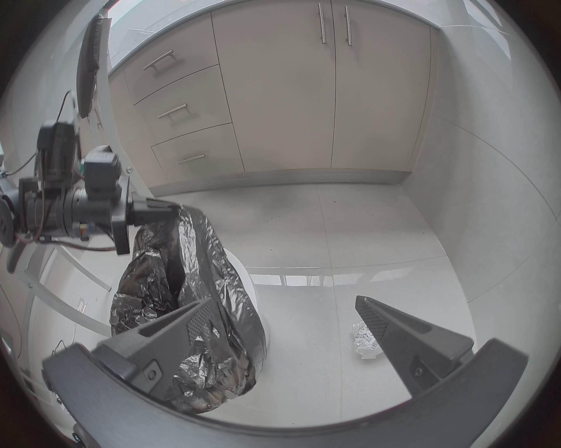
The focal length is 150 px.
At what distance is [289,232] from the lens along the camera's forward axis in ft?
1.77

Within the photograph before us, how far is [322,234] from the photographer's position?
52.1cm

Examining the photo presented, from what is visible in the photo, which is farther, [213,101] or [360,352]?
[213,101]

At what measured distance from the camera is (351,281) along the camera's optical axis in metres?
0.39

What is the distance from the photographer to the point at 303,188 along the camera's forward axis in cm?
72.2

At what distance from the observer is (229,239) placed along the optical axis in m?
0.55

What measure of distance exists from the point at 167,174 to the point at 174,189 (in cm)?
16.7

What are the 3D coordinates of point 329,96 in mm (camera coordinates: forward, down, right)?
(409, -436, 168)

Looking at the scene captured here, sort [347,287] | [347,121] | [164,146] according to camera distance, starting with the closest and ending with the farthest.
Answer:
[347,287] < [347,121] < [164,146]

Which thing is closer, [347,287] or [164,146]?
[347,287]

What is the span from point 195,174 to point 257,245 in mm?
493

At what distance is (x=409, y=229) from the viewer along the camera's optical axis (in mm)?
486

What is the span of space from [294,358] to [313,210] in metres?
0.50

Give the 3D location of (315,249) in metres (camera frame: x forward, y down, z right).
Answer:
(0.482, 0.081, 0.113)

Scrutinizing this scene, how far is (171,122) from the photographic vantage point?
47.1 cm

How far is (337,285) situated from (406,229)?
37.7 centimetres

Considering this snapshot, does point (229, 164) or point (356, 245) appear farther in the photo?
point (229, 164)

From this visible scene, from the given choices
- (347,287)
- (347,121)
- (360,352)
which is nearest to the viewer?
(360,352)

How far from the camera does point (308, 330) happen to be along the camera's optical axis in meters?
0.32

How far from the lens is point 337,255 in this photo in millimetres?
457

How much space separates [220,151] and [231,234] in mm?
358

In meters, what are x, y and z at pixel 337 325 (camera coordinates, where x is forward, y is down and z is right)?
(0.319, 0.252, 0.141)

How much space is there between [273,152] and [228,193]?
327mm
